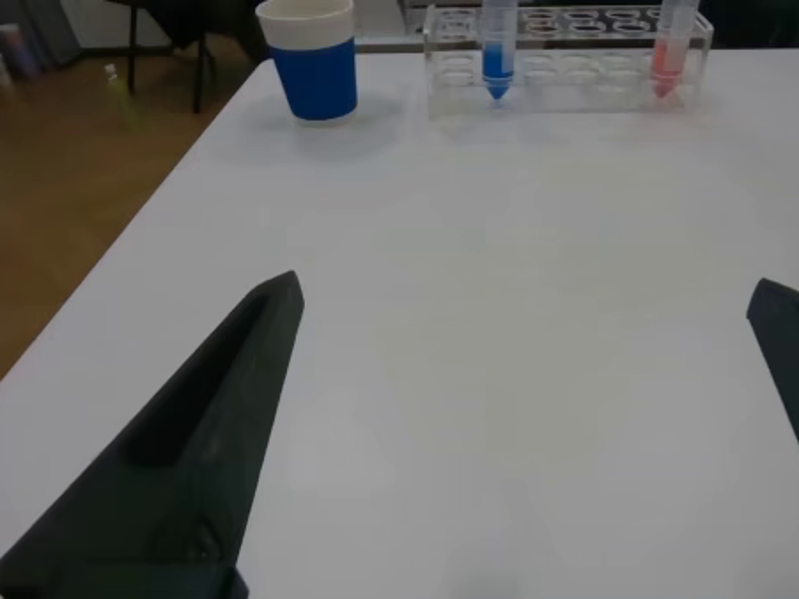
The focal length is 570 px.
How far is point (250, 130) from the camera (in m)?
0.498
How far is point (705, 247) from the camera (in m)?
0.365
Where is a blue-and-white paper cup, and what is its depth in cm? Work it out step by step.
Location: (298, 45)
Endpoints: (274, 63), (354, 58)
Apparent size = sqrt((354 - 274)^2 + (63 - 58)^2) = 80 px
True size ≈ 6.4 cm
Depth = focal length * true size / apparent size = 570 * 6.4 / 80 = 45.6 cm
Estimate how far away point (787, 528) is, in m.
0.229
